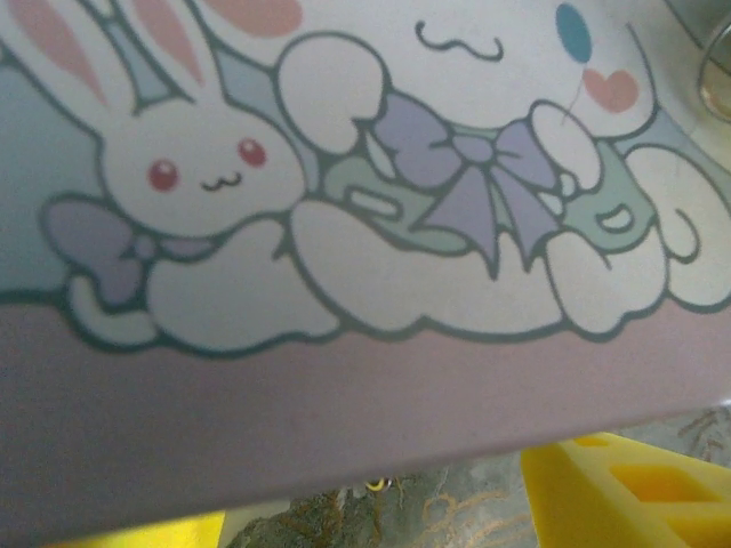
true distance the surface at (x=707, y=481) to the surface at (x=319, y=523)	7.4 cm
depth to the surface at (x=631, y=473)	7.0 cm
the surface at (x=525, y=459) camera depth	8.8 cm
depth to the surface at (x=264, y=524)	9.5 cm
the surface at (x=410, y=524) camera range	10.7 cm
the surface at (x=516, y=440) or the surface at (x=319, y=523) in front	the surface at (x=516, y=440)
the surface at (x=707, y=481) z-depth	6.4 cm
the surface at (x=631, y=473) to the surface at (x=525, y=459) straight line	2.1 cm
